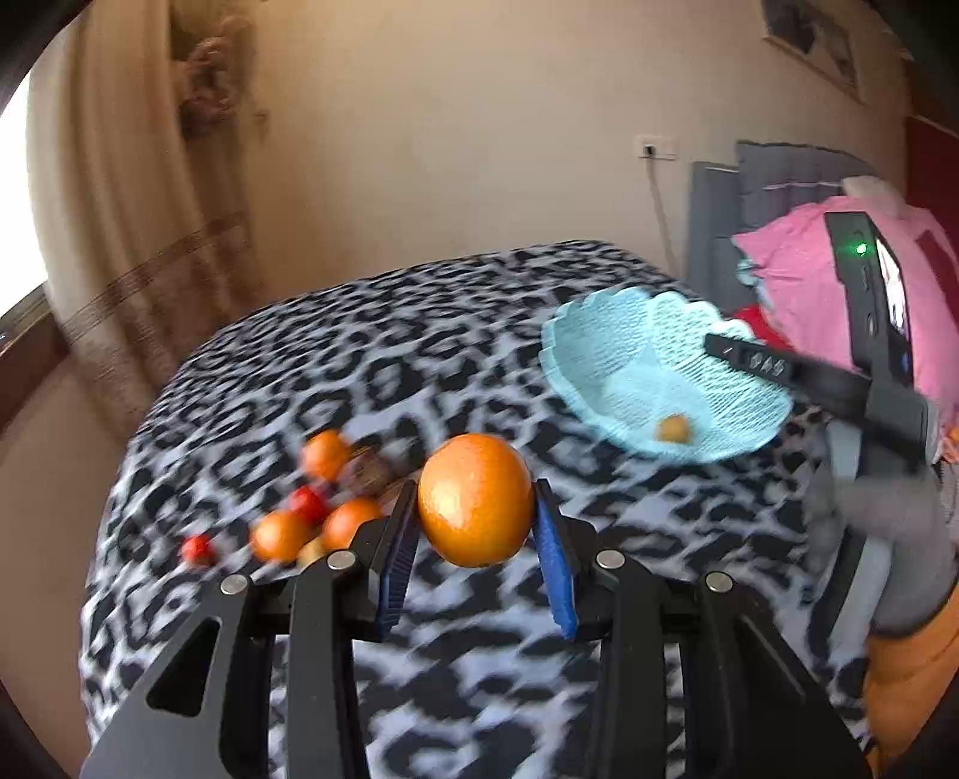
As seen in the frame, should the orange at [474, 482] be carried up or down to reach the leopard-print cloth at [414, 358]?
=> up
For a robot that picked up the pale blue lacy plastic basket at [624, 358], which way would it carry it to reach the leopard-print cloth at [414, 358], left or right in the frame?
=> left
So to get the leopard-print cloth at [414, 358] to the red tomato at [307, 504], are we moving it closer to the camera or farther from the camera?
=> closer
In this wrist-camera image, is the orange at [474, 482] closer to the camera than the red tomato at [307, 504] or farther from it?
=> closer
